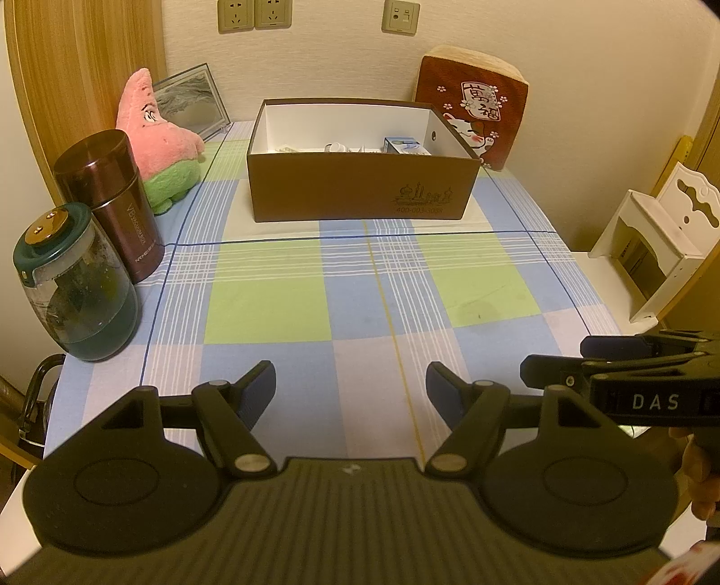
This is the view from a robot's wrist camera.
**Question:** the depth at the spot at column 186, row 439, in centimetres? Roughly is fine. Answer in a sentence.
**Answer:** The spot at column 186, row 439 lies at roughly 26 cm from the camera.

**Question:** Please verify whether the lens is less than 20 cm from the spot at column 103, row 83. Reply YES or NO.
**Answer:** NO.

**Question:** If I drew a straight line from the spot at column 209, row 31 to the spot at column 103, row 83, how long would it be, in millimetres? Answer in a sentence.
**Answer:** The spot at column 103, row 83 lies at a distance from the spot at column 209, row 31 of about 342 mm.

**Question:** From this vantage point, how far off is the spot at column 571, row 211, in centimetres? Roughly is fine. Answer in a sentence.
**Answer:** Looking through the camera, the spot at column 571, row 211 is about 115 cm away.

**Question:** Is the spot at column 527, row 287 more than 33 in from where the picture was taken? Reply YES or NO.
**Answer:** NO.

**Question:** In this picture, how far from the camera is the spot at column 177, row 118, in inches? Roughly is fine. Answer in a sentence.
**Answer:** The camera sees the spot at column 177, row 118 at a depth of 23 in.

